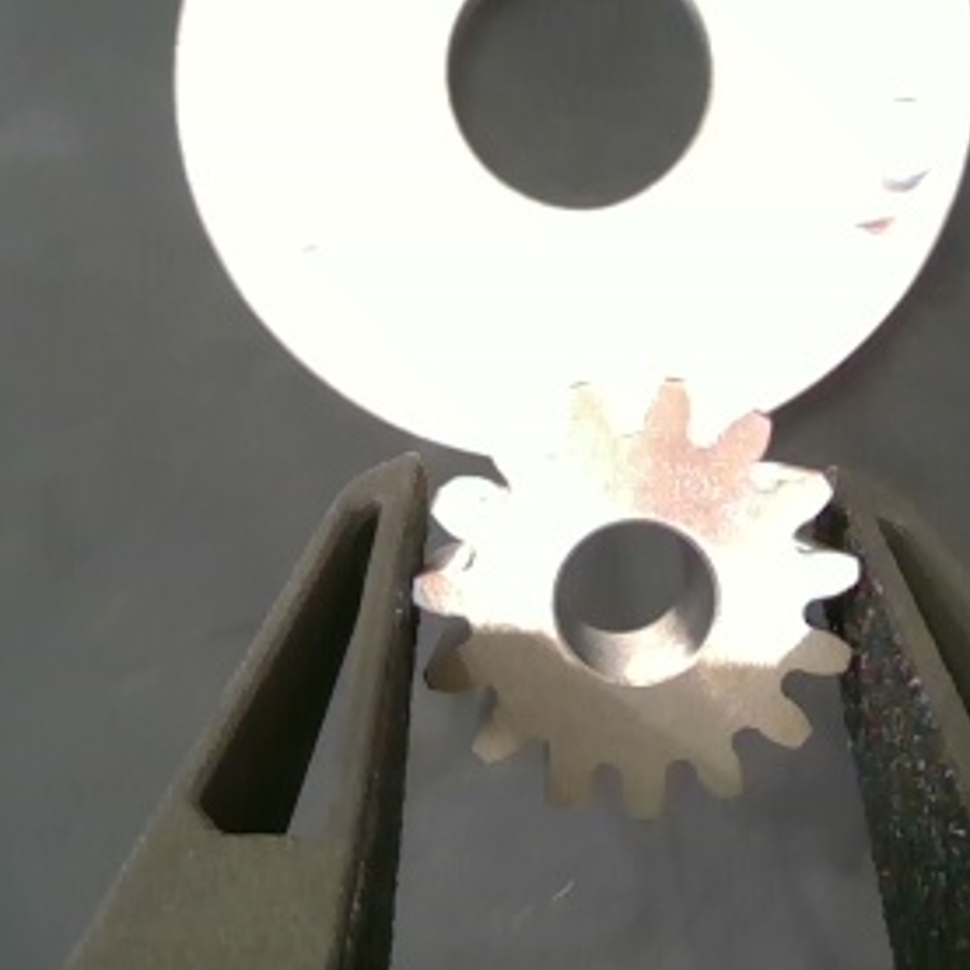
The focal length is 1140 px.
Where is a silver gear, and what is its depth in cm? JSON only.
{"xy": [639, 698], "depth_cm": 10.6}
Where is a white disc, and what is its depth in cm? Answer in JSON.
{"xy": [460, 295], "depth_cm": 19.9}
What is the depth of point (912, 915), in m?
0.09
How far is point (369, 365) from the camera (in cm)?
20.0
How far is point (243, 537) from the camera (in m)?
0.21
